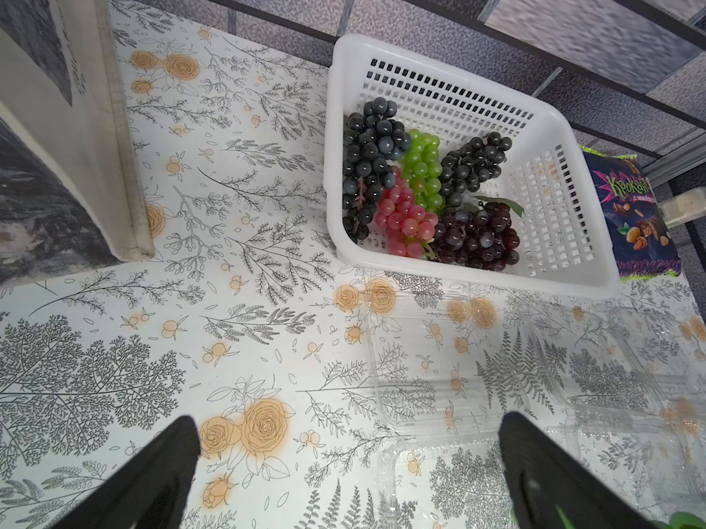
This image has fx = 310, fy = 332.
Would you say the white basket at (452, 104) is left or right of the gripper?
right
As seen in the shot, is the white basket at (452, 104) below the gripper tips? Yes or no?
no
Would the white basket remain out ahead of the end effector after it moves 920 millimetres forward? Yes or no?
no
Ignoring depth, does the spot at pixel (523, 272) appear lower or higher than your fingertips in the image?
higher
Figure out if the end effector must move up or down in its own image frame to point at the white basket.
up
